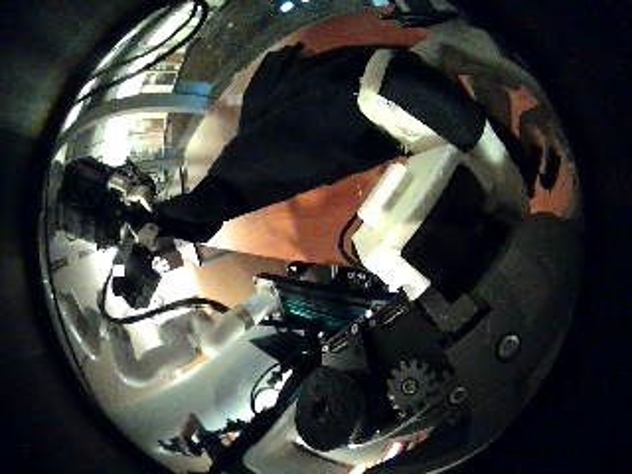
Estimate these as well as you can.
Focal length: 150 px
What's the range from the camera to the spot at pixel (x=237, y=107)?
34 centimetres

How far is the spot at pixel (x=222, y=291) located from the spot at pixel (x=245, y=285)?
149 centimetres

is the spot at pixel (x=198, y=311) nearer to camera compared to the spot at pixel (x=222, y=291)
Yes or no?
yes

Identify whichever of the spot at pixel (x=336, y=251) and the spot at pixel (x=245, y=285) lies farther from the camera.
the spot at pixel (x=245, y=285)

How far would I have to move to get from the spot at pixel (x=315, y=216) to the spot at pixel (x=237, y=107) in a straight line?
42 centimetres

